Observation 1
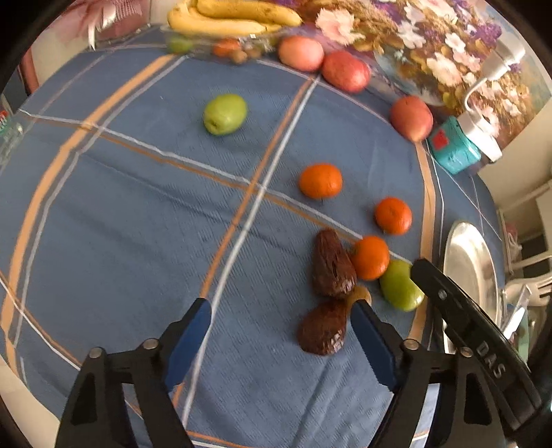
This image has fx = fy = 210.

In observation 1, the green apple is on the right.
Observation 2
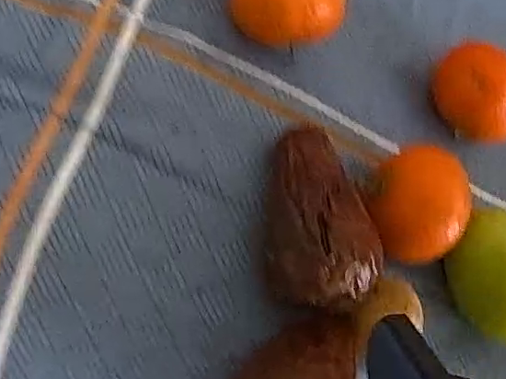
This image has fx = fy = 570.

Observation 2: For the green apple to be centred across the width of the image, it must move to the left.
